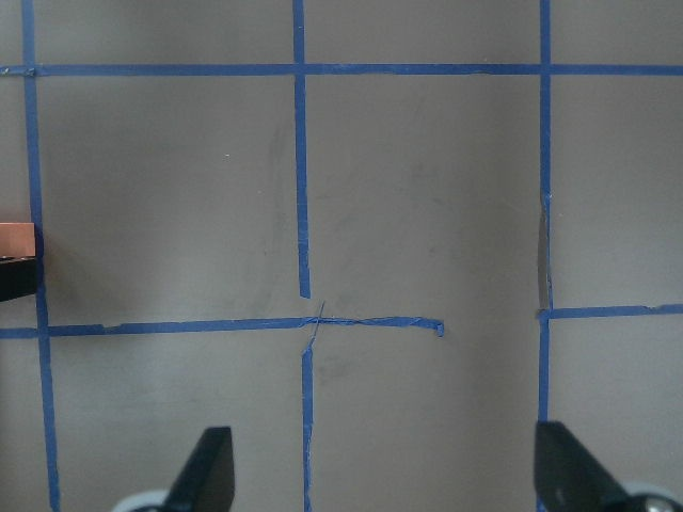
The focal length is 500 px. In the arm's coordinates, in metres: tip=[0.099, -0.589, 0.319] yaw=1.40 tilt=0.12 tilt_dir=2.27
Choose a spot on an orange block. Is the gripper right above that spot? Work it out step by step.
Orange block: pixel (17, 235)
Going straight down, the gripper lands at: (333, 314)
Gap right in the picture ≈ -0.285 m
Gap up in the picture ≈ 0.083 m
Picture right, in the arm's axes = (cos(yaw), sin(yaw)) = (cos(1.40), sin(1.40)) = (0.170, 0.985)
Picture up, in the arm's axes = (-sin(yaw), cos(yaw)) = (-0.985, 0.170)
Move = gap right · picture right + gap up · picture up = -0.285 · (0.170, 0.985) + 0.083 · (-0.985, 0.170) = (-0.130, -0.267) m
New position = tip + move = (0.099, -0.589) + (-0.130, -0.267) = (-0.031, -0.856) m
Length of the move = √((-0.130)² + (-0.267)²) = 0.297 m
Lined up (within 0.02 m)? 0.297 ≥ 0.02, so no
